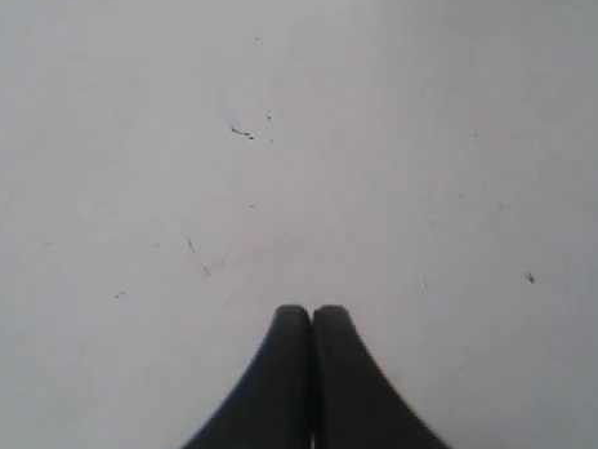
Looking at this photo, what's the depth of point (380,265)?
255 millimetres.

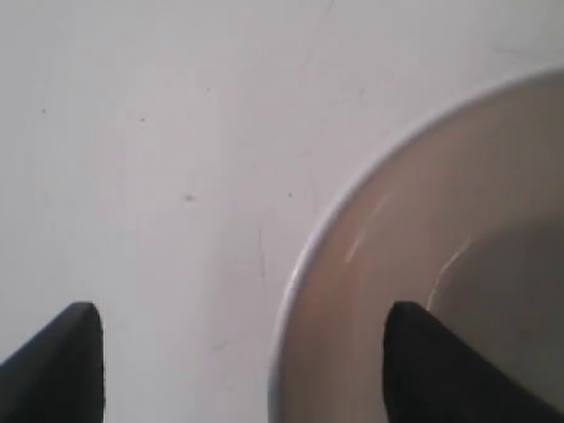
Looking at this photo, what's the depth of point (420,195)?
162 millimetres.

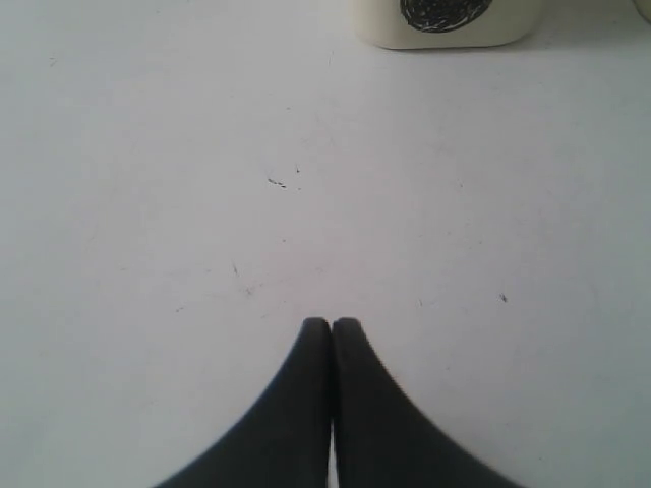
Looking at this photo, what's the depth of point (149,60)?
431 millimetres.

